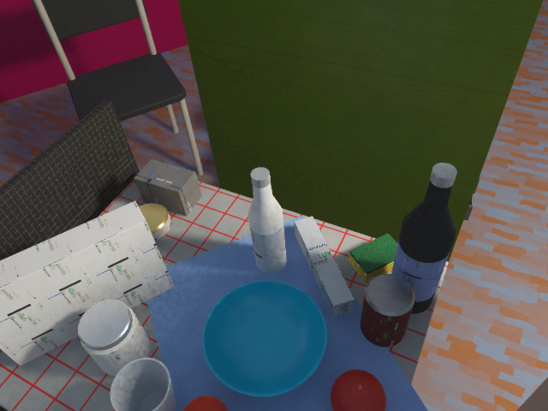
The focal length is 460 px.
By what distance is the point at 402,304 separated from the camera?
2.224 ft

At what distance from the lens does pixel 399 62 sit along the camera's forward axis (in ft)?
2.978

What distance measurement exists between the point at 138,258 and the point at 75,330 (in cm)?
17.9

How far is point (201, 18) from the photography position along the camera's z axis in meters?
1.051

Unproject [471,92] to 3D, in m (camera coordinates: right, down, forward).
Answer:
(0.379, -0.216, 0.884)

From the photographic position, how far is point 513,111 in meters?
2.353

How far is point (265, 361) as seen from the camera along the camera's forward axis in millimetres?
742

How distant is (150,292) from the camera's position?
82.9 cm

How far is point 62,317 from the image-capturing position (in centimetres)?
75.0

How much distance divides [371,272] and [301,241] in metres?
0.141

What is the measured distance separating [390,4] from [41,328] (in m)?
0.828

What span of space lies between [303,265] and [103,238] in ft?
1.209

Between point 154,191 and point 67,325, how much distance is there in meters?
0.319

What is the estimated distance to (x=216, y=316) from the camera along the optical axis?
0.756m

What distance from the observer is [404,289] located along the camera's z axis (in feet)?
2.277

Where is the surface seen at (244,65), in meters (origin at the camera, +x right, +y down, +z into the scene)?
(-0.071, -0.335, 1.091)

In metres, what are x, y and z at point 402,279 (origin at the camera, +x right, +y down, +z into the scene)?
(0.198, 0.114, 0.706)

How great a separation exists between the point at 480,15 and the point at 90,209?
88.2cm
